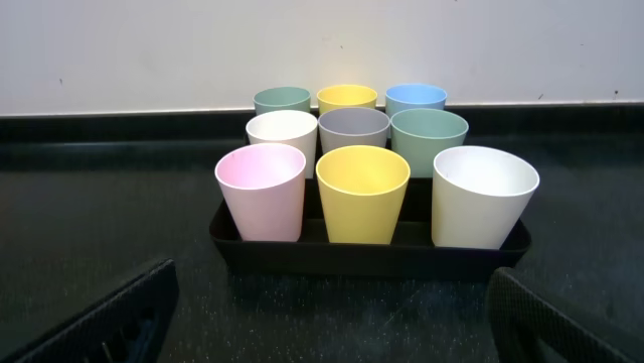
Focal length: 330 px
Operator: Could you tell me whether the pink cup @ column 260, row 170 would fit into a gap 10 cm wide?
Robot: yep
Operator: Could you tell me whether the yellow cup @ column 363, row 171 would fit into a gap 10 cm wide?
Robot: yep
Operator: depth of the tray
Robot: approximately 26.1 cm
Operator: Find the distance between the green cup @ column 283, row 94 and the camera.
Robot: approximately 44.5 cm
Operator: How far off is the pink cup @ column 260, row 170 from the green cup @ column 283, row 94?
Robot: approximately 18.3 cm
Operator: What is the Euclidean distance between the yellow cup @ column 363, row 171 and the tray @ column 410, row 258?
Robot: approximately 8.7 cm
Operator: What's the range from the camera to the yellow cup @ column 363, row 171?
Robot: approximately 30.2 cm
